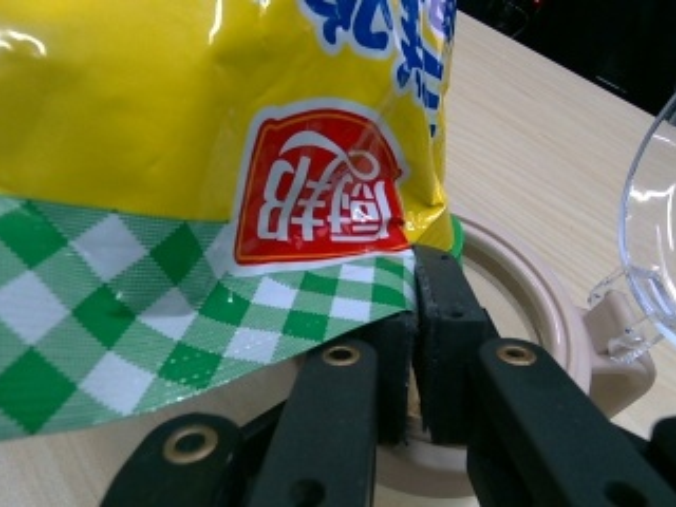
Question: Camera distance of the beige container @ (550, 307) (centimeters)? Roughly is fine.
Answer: About 12 centimeters

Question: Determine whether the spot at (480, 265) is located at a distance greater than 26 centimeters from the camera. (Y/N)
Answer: N

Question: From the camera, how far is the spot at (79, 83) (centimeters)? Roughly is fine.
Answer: About 7 centimeters

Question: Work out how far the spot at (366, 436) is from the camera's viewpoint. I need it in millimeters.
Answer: About 56 millimeters

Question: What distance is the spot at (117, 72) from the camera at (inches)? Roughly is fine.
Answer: About 3 inches

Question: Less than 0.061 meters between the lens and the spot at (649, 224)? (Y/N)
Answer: N

